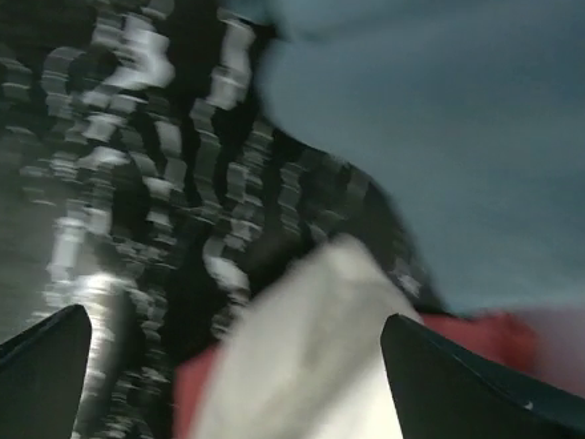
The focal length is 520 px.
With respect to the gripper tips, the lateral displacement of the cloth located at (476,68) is 0.076 m right.
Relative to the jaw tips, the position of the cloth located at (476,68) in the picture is higher.
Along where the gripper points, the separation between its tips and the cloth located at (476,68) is 0.067 m.
